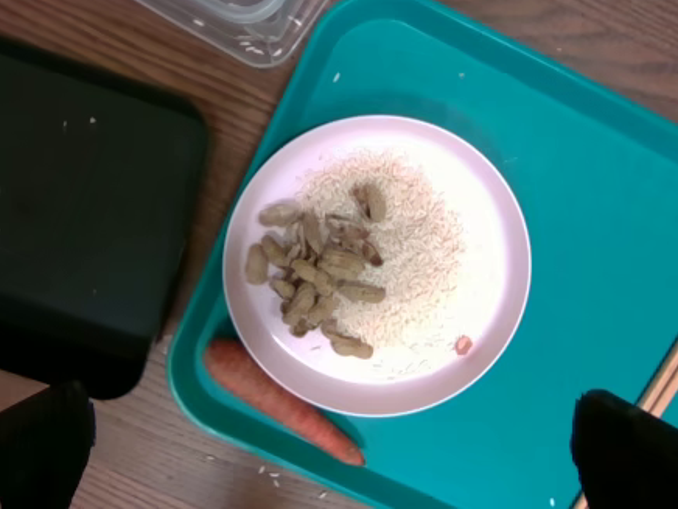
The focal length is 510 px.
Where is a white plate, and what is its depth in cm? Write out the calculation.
Position in the image: (330, 379)
Opposite edges: (224, 266), (529, 266)
Size in pixels = 529 − 224 = 305 px
Actual size ≈ 18.7 cm
Distance from the camera = focal length × actual size ÷ size in pixels = 510 × 18.7 ÷ 305 = 31.3 cm
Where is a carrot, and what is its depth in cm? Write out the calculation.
Position in the image: (230, 366)
Opposite edges: (209, 345), (340, 460)
Size in pixels = √((340 − 209)² + (460 − 345)²) = 174 px
Actual size ≈ 11.5 cm
Distance from the camera = focal length × actual size ÷ size in pixels = 510 × 11.5 ÷ 174 = 33.7 cm
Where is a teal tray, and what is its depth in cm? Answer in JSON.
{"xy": [641, 200], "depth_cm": 31.8}
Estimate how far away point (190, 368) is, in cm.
33.1
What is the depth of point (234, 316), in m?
0.31
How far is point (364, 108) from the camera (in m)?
0.31
